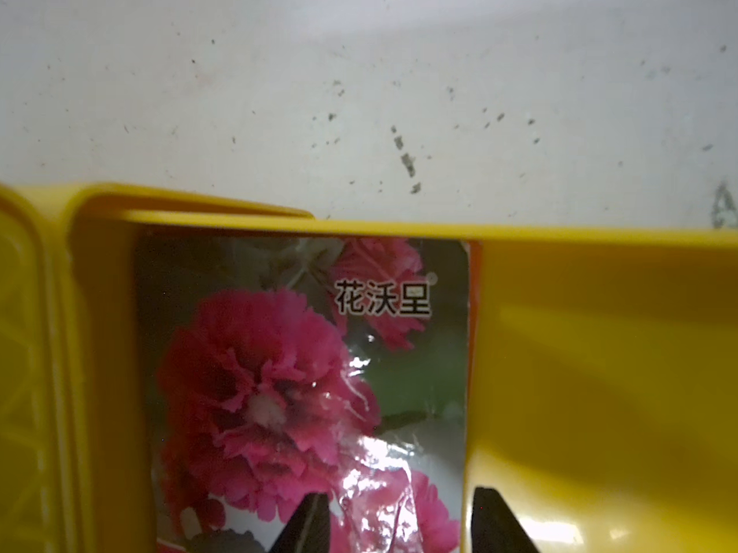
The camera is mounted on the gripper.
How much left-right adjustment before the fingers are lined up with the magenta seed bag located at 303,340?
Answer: 2.7cm to the left, more or less.
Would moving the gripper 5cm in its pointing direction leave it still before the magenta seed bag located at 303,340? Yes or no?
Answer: No
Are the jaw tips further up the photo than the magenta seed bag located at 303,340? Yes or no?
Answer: No.
